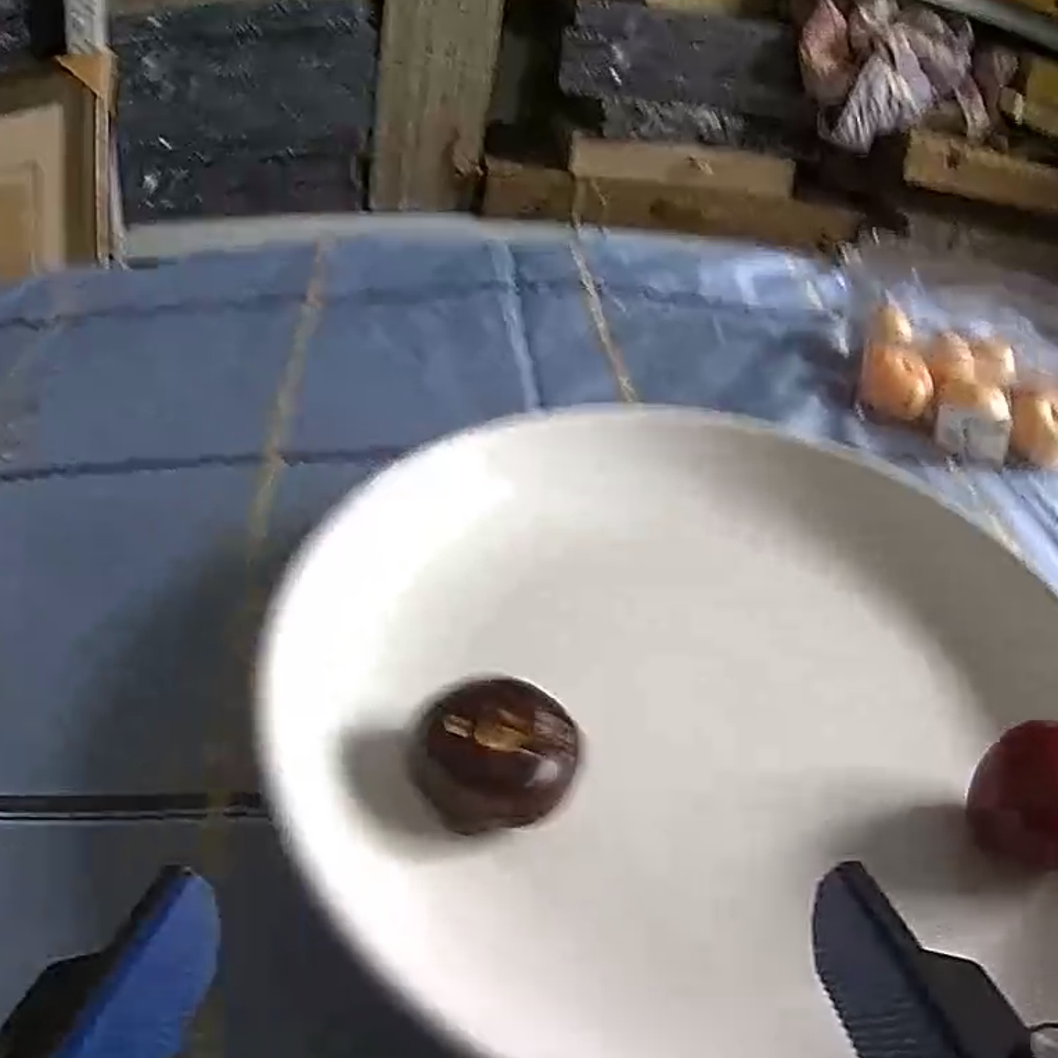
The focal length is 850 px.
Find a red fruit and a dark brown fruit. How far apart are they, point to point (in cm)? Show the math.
Red fruit: at (1037, 794), depth ≈ 19.4 cm
Dark brown fruit: at (497, 752), depth ≈ 19.5 cm
Difference across the image ≈ 14.4 cm
Depth difference = 19.5 - 19.4 = 0.1 cm
Straight-line distance = √(difference across the image² + depth difference²) = √(14.4² + 0.1²) = 14.4 cm
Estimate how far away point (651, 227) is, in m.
1.17
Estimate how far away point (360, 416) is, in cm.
35.6
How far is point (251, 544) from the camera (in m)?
0.29
